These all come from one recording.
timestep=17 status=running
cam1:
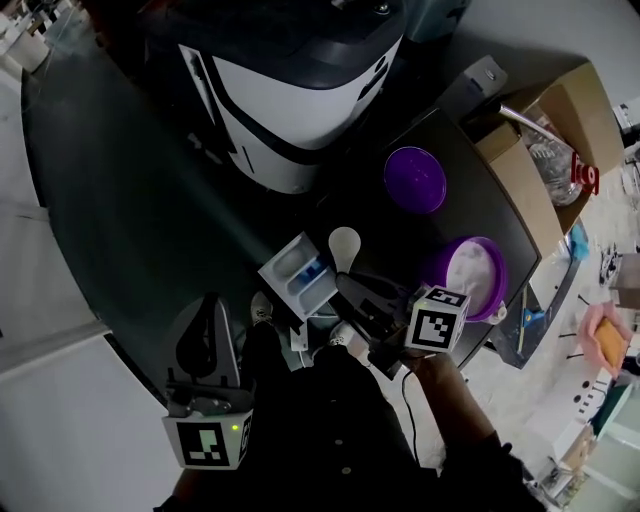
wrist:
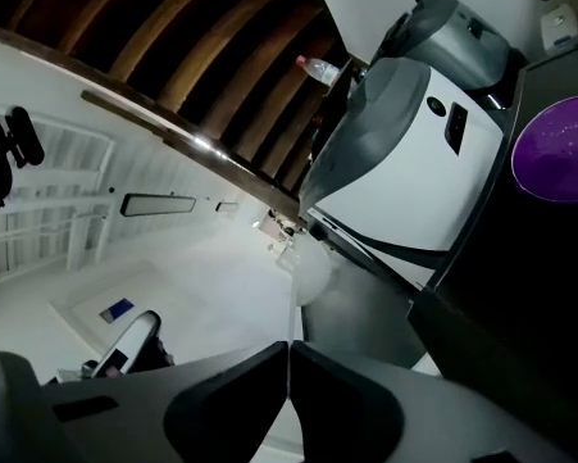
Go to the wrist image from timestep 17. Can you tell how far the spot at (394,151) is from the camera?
13.0 inches
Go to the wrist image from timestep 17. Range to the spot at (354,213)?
18.9 inches
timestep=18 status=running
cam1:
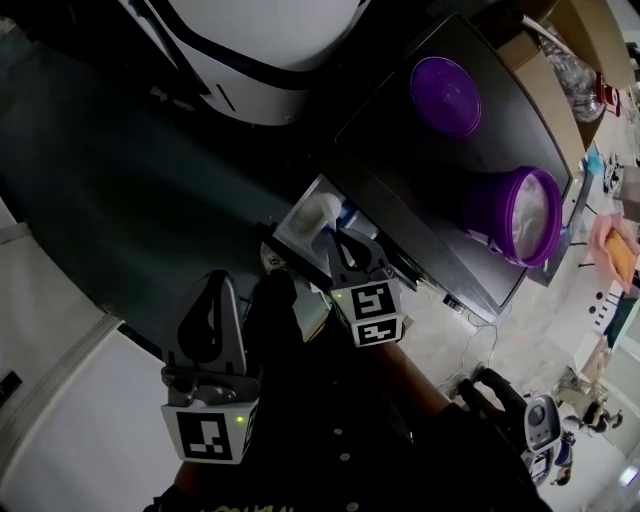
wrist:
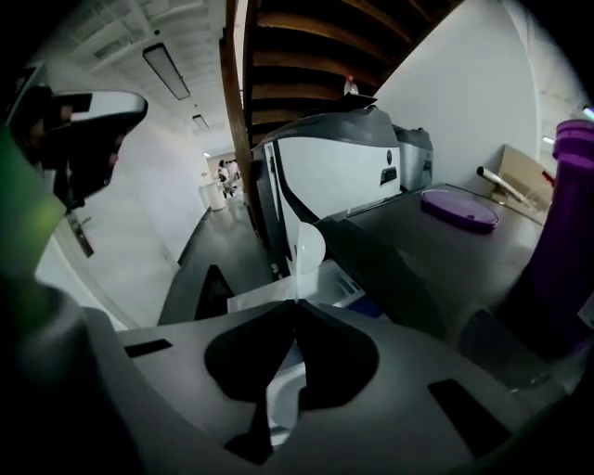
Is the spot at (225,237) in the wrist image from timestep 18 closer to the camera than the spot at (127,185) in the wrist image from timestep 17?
no
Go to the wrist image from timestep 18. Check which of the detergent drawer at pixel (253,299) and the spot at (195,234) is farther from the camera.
the spot at (195,234)
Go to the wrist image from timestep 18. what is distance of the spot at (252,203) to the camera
57.8 inches
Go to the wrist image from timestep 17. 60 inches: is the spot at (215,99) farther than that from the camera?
no
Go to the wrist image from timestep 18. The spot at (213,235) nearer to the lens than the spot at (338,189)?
no
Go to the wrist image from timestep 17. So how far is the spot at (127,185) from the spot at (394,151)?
86.7 inches
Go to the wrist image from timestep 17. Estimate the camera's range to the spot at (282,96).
45.9 inches
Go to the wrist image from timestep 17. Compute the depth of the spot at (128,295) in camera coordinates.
50.8 inches
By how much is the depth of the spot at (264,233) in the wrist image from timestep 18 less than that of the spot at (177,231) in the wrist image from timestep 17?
52.2 inches
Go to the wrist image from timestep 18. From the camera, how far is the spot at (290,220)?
22.0 inches
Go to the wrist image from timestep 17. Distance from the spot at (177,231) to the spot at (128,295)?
72.3 inches
